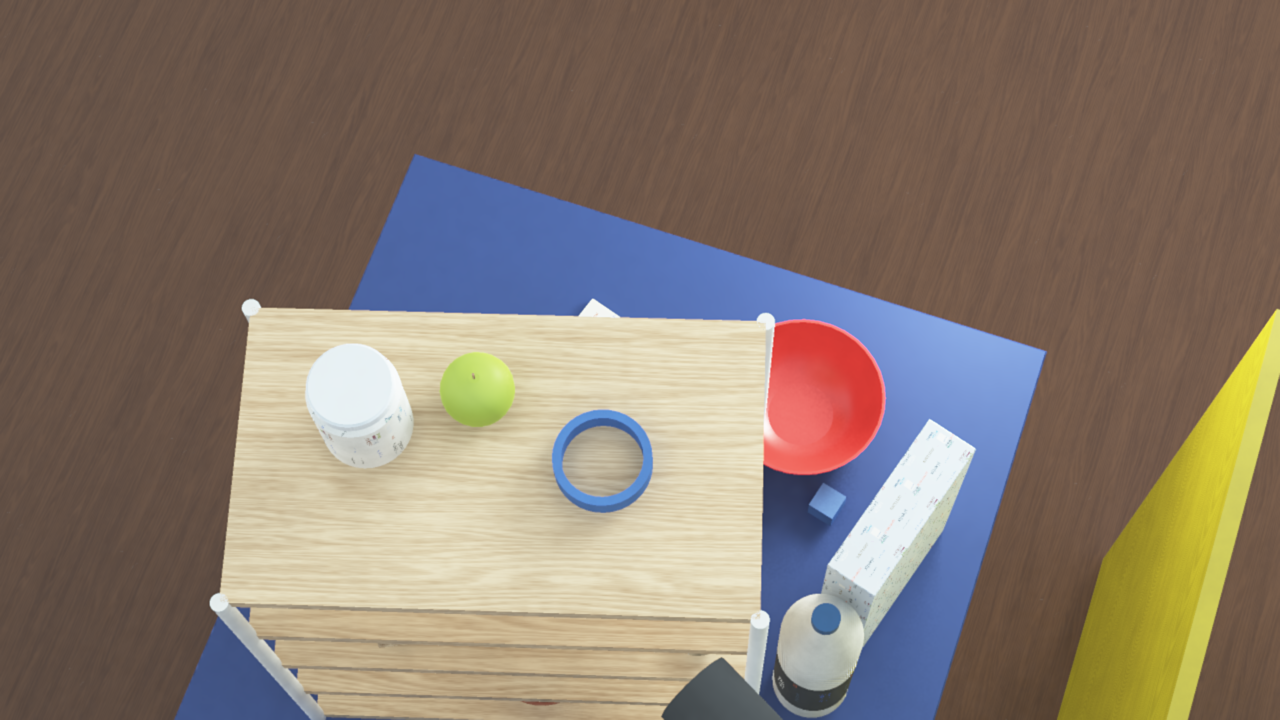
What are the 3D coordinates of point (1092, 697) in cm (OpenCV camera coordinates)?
(60.3, 44.9, 285.9)

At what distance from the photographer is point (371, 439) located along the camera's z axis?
1.92 metres

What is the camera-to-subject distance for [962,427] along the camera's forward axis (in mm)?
2579

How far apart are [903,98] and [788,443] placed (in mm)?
1171

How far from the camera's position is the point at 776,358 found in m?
2.59

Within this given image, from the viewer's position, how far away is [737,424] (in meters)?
2.00

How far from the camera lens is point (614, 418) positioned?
6.505 ft

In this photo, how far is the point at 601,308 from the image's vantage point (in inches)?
103.59

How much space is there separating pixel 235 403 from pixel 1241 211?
165.5 centimetres

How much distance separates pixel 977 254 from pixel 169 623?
1.41 meters

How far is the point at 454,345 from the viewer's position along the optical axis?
2.04m

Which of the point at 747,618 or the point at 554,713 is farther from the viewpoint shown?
the point at 554,713

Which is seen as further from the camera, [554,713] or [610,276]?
[610,276]

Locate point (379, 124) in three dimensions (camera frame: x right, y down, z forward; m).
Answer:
(-0.435, -0.393, 3.587)

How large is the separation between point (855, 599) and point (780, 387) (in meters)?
0.42

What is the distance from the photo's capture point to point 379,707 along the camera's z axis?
2462mm
